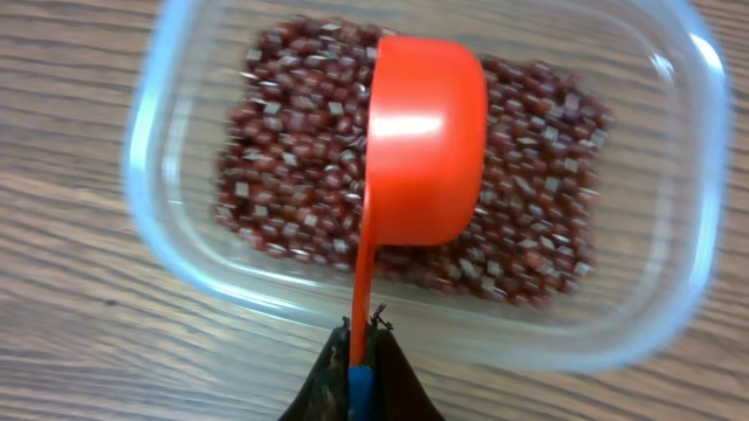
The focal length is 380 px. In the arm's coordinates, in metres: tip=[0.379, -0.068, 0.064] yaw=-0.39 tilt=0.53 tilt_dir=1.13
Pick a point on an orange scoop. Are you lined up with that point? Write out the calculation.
Orange scoop: at (427, 104)
Going straight down, the gripper lands at: (367, 306)
Gap right in the image ~ 0.013 m
Gap up in the image ~ 0.060 m
Image right, in the arm's axes = (cos(yaw), sin(yaw)) = (cos(-0.39), sin(-0.39)) = (0.925, -0.380)
Image up, in the arm's axes = (-sin(yaw), cos(yaw)) = (0.380, 0.925)
Move = gap right * image right + gap up * image up = 0.013 * (0.925, -0.380) + 0.060 * (0.380, 0.925) = (0.035, 0.051) m
Goal = tip + move = (0.379, -0.068) + (0.035, 0.051) = (0.414, -0.017) m
Distance to move = sqrt(0.035**2 + 0.051**2) = 0.062 m
Lined up (within 0.02 m)? 0.062 >= 0.02, so no
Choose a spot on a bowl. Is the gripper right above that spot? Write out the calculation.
Bowl: at (636, 45)
Going straight down, the gripper lands at: (367, 306)
Gap right in the image ~ 0.126 m
Gap up in the image ~ 0.122 m
Image right, in the arm's axes = (cos(yaw), sin(yaw)) = (cos(-0.39), sin(-0.39)) = (0.925, -0.380)
Image up, in the arm's axes = (-sin(yaw), cos(yaw)) = (0.380, 0.925)
Move = gap right * image right + gap up * image up = 0.126 * (0.925, -0.380) + 0.122 * (0.380, 0.925) = (0.163, 0.065) m
Goal = tip + move = (0.379, -0.068) + (0.163, 0.065) = (0.542, -0.003) m
Distance to move = sqrt(0.163**2 + 0.065**2) = 0.175 m
Lined up (within 0.02 m)? 0.175 >= 0.02, so no
